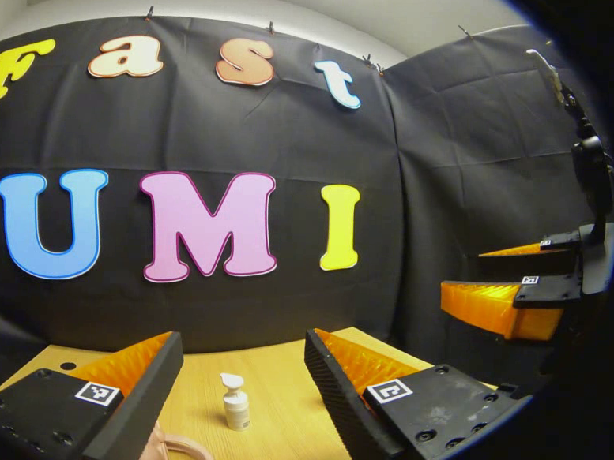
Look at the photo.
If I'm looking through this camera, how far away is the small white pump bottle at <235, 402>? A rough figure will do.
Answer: Approximately 33 centimetres.
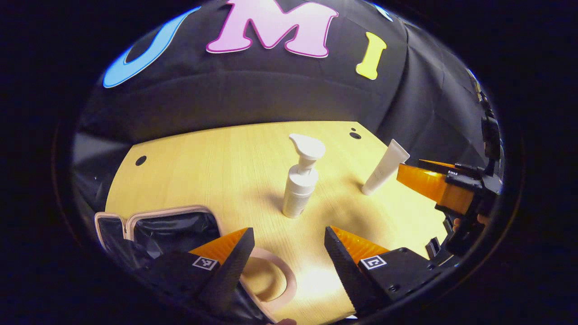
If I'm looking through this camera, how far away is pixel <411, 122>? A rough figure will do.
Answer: Approximately 66 centimetres.
